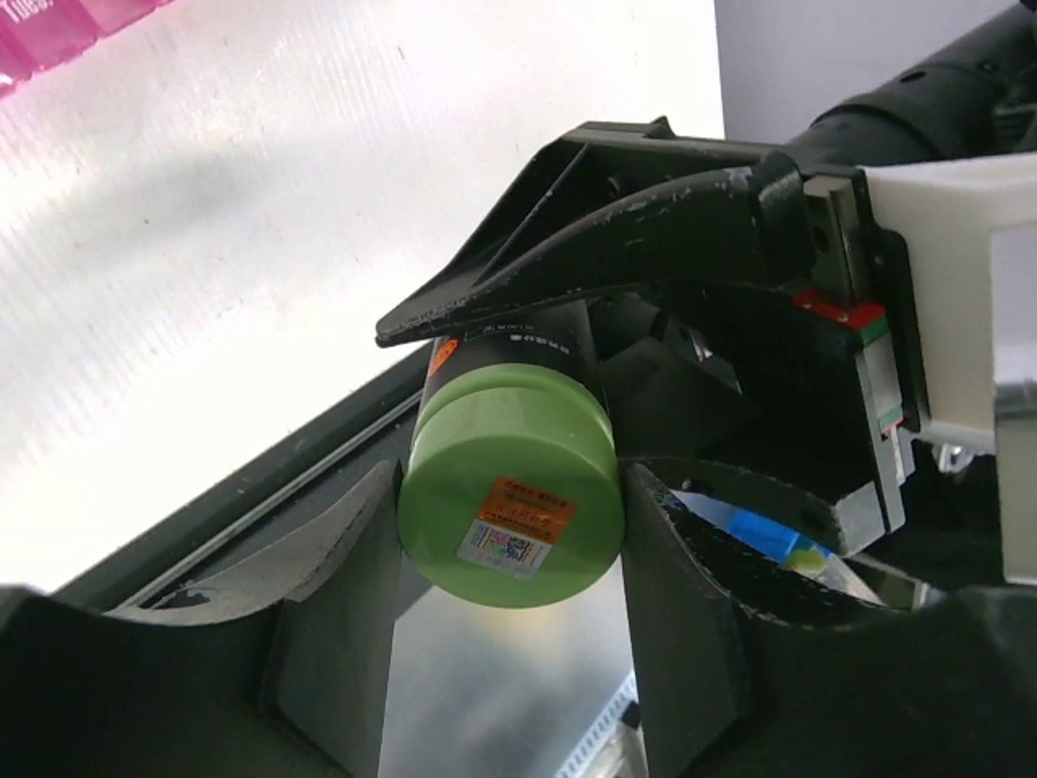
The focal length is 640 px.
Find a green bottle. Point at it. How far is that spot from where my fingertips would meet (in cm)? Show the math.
Where the fingertips would meet: at (514, 472), depth: about 14.9 cm
Green bottle: at (509, 511), depth: about 13.4 cm
Ahead = object depth - fingertip depth = 13.4 - 14.9 = -1.5 cm
Right of the fingertips: about -0.1 cm
Down from the fingertips: about 0.6 cm
Total distance = sqrt(ahead^2 + right^2 + down^2) = sqrt((-1.5)^2 + (-0.1)^2 + 0.6^2) = 1.6 cm
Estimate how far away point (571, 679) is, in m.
0.644
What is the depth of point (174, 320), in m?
0.307
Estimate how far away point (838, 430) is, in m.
0.146
